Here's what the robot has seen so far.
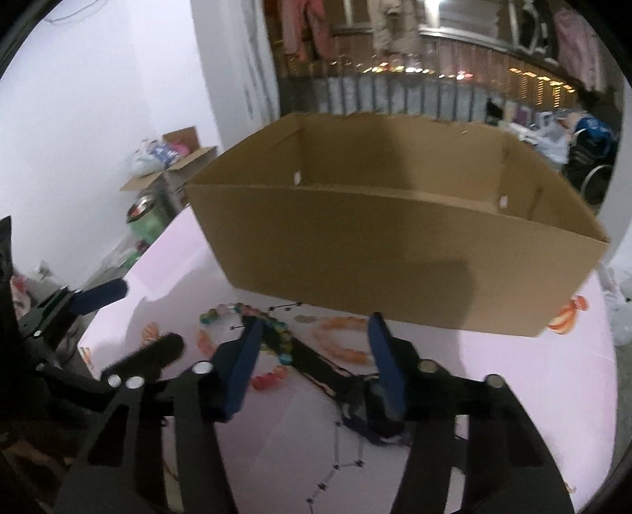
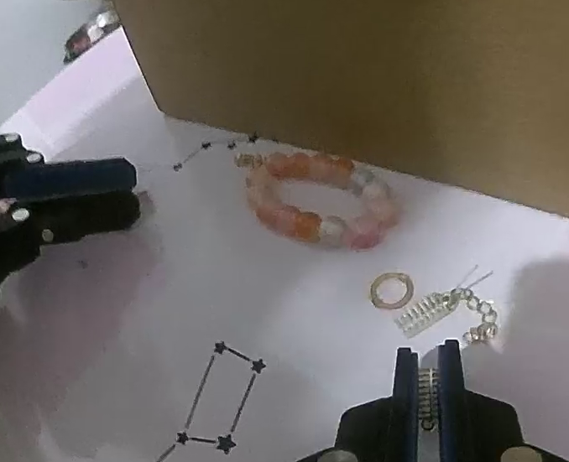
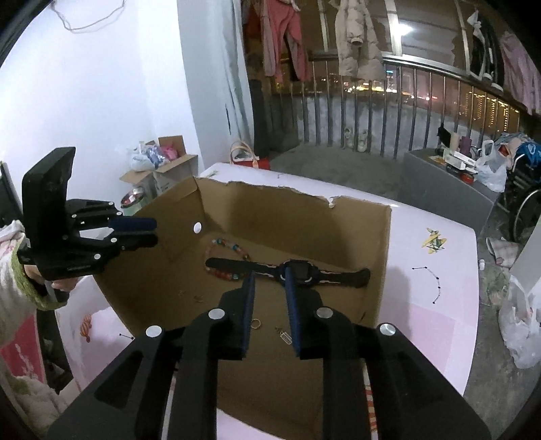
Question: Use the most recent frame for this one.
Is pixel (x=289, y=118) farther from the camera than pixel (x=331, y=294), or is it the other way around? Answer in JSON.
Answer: {"value": "pixel (x=289, y=118)"}

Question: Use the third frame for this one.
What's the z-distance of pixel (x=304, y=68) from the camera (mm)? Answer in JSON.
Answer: {"value_mm": 1571}

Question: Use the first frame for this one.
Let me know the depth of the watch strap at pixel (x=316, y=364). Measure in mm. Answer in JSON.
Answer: {"value_mm": 154}

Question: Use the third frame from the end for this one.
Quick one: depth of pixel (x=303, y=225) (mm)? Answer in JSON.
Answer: {"value_mm": 132}

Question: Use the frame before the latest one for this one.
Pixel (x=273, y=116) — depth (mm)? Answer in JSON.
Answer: {"value_mm": 218}

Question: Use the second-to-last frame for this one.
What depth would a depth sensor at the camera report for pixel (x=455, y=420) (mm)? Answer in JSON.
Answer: {"value_mm": 89}

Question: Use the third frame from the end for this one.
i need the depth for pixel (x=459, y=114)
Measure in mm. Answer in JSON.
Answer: {"value_mm": 1591}

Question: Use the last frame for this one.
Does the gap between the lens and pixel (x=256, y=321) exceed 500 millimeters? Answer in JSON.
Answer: {"value": false}

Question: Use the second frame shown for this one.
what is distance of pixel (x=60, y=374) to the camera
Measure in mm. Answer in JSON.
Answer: {"value_mm": 182}

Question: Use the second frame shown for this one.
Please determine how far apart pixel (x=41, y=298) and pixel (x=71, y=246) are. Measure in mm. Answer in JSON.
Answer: {"value_mm": 29}

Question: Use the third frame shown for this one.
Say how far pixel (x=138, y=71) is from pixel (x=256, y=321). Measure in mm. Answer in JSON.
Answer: {"value_mm": 1864}

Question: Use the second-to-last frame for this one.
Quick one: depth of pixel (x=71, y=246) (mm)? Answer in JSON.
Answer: {"value_mm": 230}

